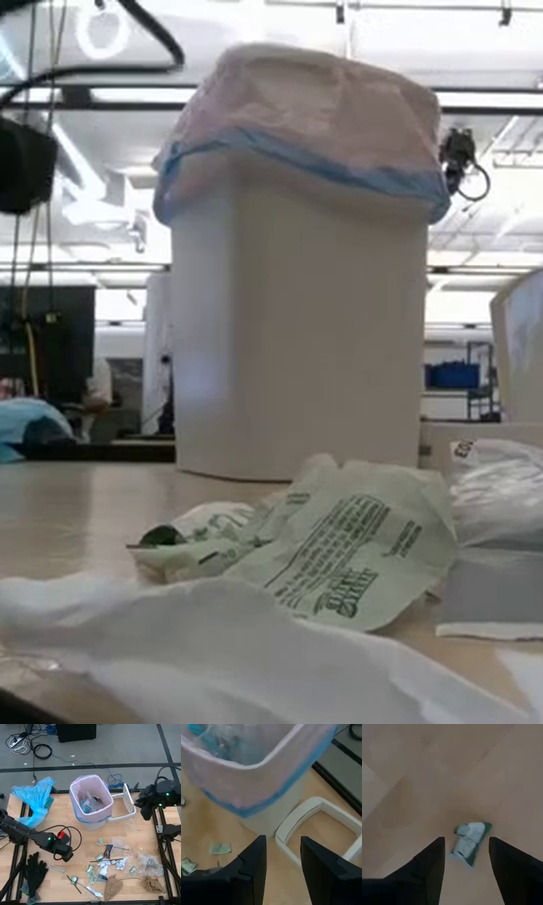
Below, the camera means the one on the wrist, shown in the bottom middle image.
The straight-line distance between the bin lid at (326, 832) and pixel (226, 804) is 29.5 centimeters.
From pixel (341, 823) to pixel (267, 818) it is 21.7 centimeters.
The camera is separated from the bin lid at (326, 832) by 44.5 centimeters.
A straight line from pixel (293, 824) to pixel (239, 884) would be 38.2 centimeters long.
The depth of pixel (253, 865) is 6.6 centimeters.
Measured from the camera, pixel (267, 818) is 38.0 centimeters away.
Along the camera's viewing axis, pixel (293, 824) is 42.0 centimeters out.
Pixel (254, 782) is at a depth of 21.1 centimeters.
